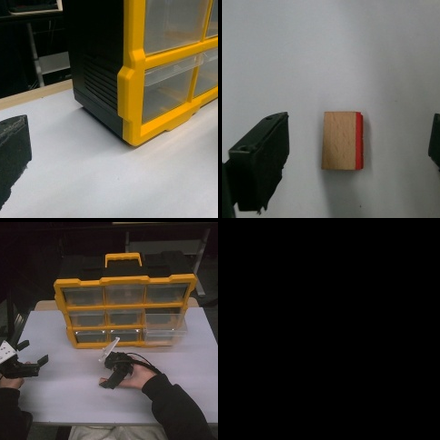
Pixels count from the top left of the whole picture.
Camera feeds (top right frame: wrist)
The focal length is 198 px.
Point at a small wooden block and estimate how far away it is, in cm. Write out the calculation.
Location: (342, 140)
Endpoints: (342, 112), (342, 169)
Size in the image = 169 - 112 = 57 px
Physical size ~ 3.5 cm
Depth = focal length * physical size / size in the image = 198 * 3.5 / 57 = 12.2 cm
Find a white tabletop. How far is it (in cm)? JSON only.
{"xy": [284, 55], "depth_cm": 15.8}
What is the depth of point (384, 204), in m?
0.122
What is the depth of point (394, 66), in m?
0.148
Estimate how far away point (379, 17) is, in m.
0.161
